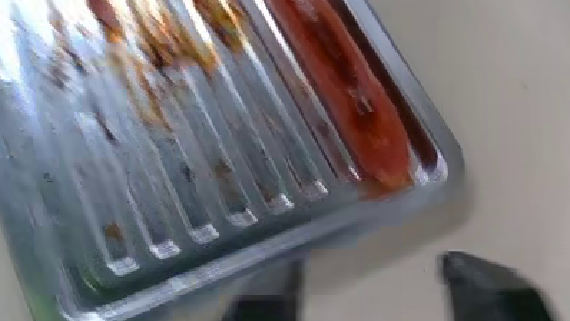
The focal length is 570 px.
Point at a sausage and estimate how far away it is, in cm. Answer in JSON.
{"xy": [335, 62], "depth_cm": 20.2}
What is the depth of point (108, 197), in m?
0.173
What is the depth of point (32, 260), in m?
0.159
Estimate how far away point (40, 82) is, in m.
0.180
